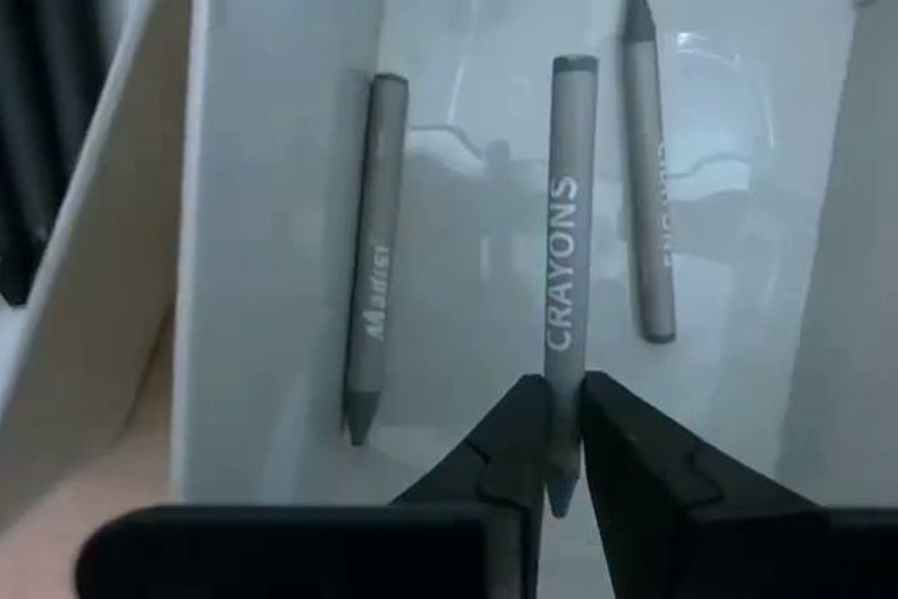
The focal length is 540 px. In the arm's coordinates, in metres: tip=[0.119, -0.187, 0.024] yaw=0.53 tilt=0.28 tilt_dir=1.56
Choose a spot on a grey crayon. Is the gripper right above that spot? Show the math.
Grey crayon: pixel (561, 265)
Spot straight below the gripper: (529, 356)
Gap right in the picture: about -0.004 m
Gap up in the picture: about 0.027 m
Picture right, in the arm's axes = (cos(yaw), sin(yaw)) = (cos(0.53), sin(0.53)) = (0.863, 0.506)
Picture up, in the arm's axes = (-sin(yaw), cos(yaw)) = (-0.506, 0.863)
Move = gap right * picture right + gap up * picture up = -0.004 * (0.863, 0.506) + 0.027 * (-0.506, 0.863) = (-0.017, 0.021) m
Target = tip + move = (0.119, -0.187) + (-0.017, 0.021) = (0.102, -0.166) m
Length of the move = sqrt((-0.017)^2 + 0.021^2) = 0.027 m
Lined up (within 0.02 m)? 0.027 >= 0.02, so no
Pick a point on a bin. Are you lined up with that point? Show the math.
Bin: pixel (757, 198)
Spot straight below the gripper: (529, 356)
Gap right in the picture: about 0.064 m
Gap up in the picture: about 0.042 m
Picture right, in the arm's axes = (cos(yaw), sin(yaw)) = (cos(0.53), sin(0.53)) = (0.863, 0.506)
Picture up, in the arm's axes = (-sin(yaw), cos(yaw)) = (-0.506, 0.863)
Move = gap right * picture right + gap up * picture up = 0.064 * (0.863, 0.506) + 0.042 * (-0.506, 0.863) = (0.034, 0.069) m
Target = tip + move = (0.119, -0.187) + (0.034, 0.069) = (0.153, -0.118) m
Length of the move = sqrt(0.034^2 + 0.069^2) = 0.077 m
Lined up (within 0.02 m)? 0.077 >= 0.02, so no
